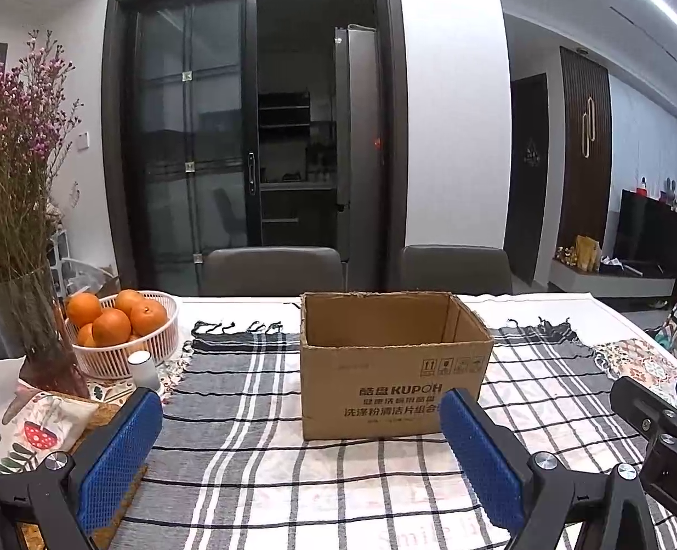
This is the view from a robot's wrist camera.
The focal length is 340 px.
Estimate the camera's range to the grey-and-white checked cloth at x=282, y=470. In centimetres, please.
35.4 cm.
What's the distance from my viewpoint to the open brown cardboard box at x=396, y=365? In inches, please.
14.3 in.
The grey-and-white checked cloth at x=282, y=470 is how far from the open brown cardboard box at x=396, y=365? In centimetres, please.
18.7 cm.
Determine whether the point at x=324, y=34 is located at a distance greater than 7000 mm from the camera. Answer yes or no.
No.
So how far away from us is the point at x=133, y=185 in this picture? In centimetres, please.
156.8 cm.
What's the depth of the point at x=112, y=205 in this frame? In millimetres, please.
1487 mm.
